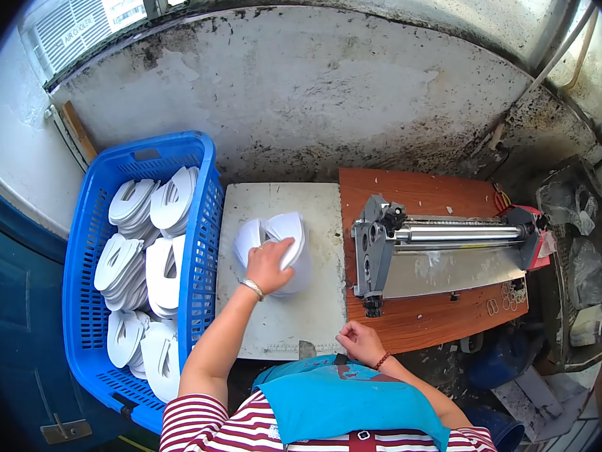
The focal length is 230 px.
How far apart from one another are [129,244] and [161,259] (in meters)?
0.198

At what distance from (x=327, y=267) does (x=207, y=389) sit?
0.463 m

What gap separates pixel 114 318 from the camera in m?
0.624

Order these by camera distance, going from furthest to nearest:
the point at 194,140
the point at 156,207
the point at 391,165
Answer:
the point at 391,165 > the point at 156,207 > the point at 194,140

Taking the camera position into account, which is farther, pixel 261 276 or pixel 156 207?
pixel 156 207

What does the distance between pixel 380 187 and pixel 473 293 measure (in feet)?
1.667

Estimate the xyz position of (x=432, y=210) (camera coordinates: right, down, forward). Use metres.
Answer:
(0.464, -0.053, 0.721)

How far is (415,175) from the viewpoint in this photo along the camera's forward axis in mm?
758

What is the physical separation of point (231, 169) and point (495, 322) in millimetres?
1210

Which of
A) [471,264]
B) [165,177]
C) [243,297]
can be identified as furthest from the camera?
[165,177]

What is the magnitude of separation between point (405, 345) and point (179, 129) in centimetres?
98.8

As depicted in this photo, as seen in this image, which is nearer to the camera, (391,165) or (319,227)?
(319,227)

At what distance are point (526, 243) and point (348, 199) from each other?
1.993 feet

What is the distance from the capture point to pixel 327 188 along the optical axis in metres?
0.748

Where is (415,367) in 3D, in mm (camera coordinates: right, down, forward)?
(722, 919, 1146)

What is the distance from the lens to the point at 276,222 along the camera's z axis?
0.631 meters

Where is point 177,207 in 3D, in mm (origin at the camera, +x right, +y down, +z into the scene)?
(-364, -52, 610)

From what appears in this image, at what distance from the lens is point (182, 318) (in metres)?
0.407

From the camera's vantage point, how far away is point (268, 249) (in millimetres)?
483

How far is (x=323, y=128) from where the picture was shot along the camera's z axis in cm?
72.2

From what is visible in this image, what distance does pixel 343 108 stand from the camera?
2.071 feet

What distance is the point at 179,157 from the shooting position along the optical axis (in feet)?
2.081

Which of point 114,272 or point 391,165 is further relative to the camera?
point 391,165
